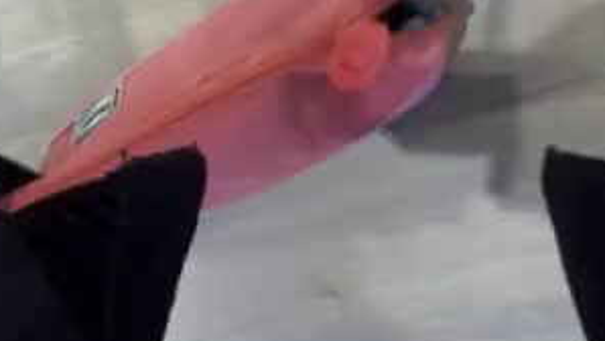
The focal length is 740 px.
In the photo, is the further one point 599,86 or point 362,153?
point 362,153

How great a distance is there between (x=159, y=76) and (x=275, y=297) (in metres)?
0.144

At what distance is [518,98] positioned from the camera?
1.104 feet

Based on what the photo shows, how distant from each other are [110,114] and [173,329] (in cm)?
15.1

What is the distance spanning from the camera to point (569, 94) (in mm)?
327

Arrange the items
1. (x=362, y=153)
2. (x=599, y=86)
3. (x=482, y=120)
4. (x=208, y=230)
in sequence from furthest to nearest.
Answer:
(x=208, y=230), (x=362, y=153), (x=482, y=120), (x=599, y=86)

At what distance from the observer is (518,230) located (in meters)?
0.352

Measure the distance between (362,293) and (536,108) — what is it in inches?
5.21

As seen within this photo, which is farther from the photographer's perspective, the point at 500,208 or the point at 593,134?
the point at 500,208

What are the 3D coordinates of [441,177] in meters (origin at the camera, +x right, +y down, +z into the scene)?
(0.068, 0.003, 0.360)

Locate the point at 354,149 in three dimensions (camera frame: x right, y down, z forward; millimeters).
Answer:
(26, -11, 373)

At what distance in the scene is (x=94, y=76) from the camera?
1.376 ft

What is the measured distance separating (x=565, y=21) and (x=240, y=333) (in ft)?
0.792

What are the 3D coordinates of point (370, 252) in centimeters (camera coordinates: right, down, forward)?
(3.5, 4.2, 38.3)

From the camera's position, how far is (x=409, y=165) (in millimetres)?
364

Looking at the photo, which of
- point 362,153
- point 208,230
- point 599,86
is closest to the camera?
point 599,86

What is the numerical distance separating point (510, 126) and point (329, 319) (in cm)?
14.2

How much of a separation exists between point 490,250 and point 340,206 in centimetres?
7.9

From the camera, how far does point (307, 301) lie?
1.325 feet

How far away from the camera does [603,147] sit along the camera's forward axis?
32.8cm

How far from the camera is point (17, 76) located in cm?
43.9

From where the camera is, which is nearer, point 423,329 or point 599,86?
point 599,86

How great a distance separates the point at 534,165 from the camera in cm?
34.1
